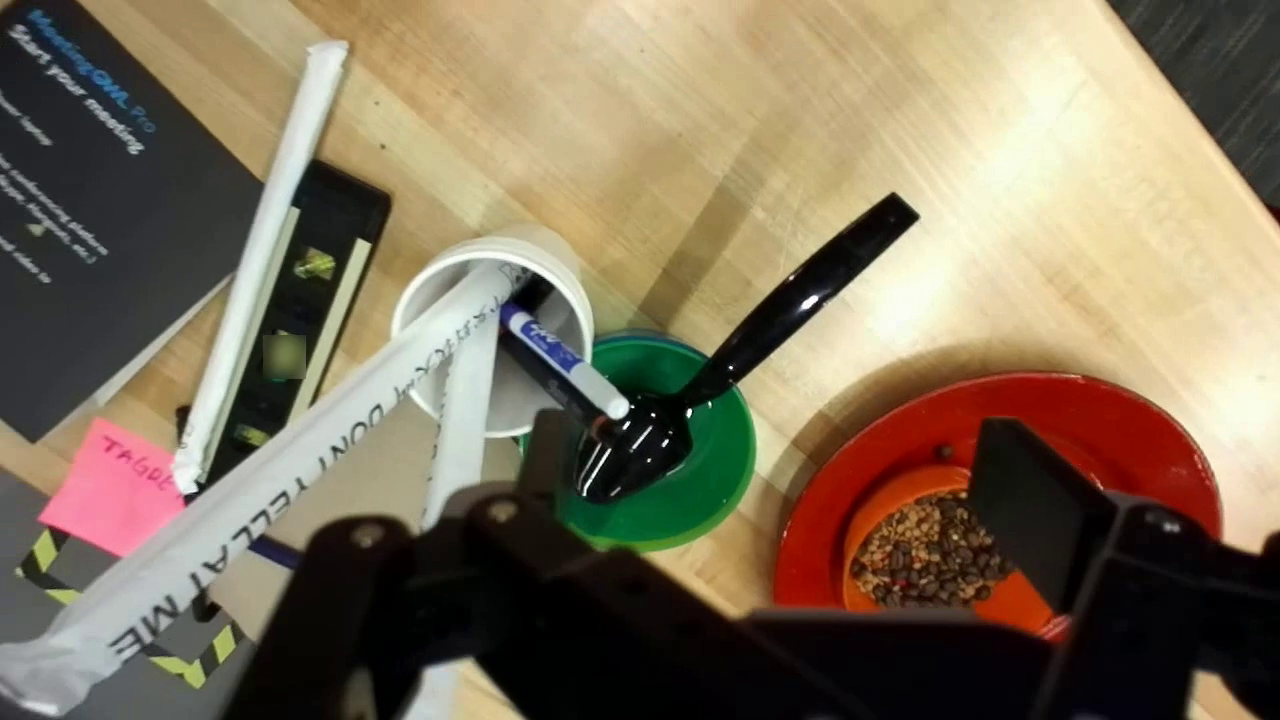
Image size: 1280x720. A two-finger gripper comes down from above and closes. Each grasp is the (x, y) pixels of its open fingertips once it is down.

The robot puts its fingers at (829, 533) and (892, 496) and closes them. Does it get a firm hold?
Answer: No

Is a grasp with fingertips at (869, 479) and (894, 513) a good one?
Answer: Yes

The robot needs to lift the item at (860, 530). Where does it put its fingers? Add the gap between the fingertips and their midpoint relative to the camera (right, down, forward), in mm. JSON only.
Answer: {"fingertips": [[866, 462], [902, 527]], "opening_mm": 49, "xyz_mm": [137, 76, 412]}

